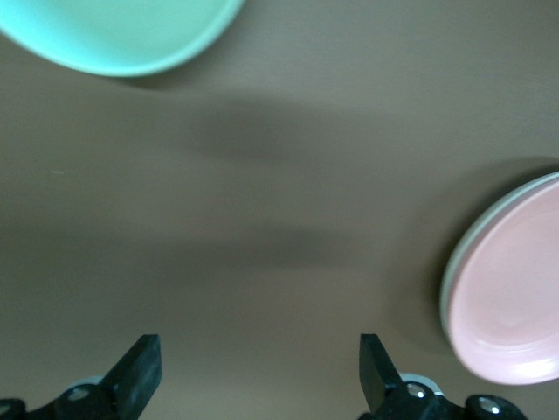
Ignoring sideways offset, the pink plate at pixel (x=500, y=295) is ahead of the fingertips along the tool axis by 12.7 cm.
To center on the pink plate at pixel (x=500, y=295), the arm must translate right.
